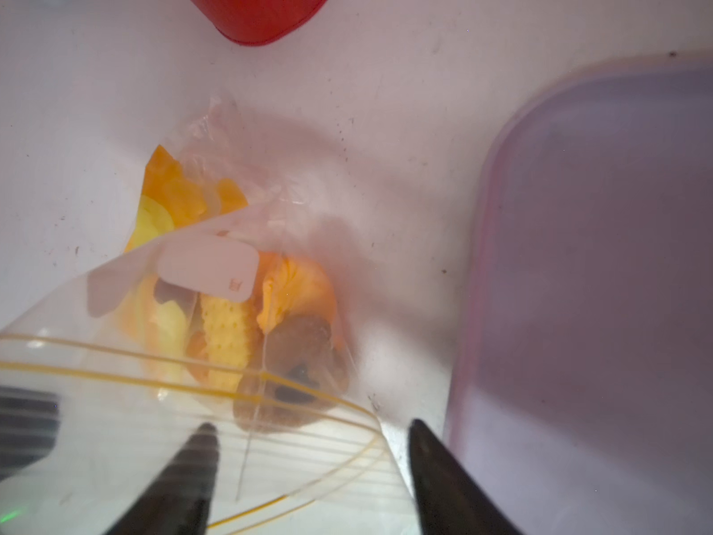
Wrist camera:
If you stretched a string from the spot at (606,109) straight to the spot at (397,353), how long would it be?
Options: 223 mm | 69 mm | 124 mm
124 mm
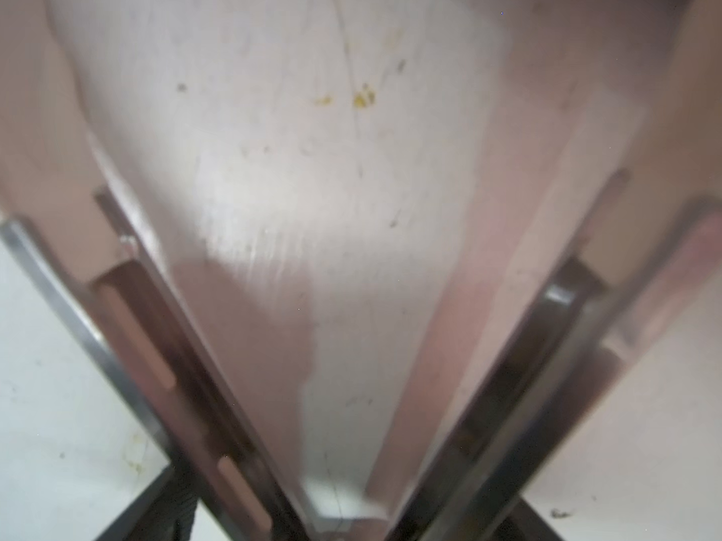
If you stretched a string from the spot at (438,318) straight to the spot at (532,38), how long would it be?
Options: 125 mm | 83 mm | 55 mm | 189 mm
55 mm
